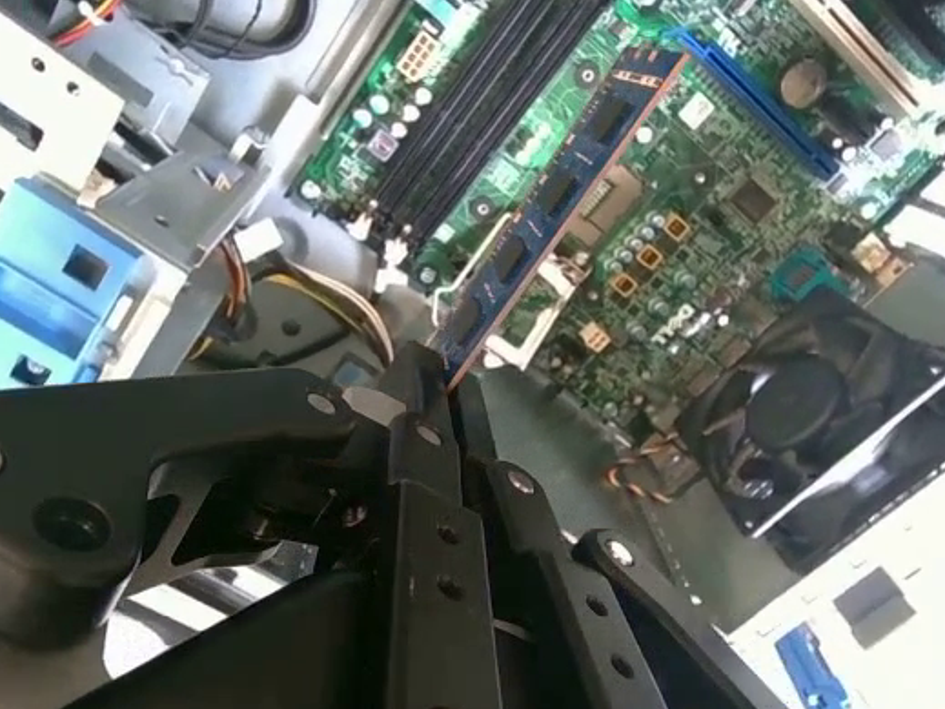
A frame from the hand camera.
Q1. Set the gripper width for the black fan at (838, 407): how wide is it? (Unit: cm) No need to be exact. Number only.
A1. 9

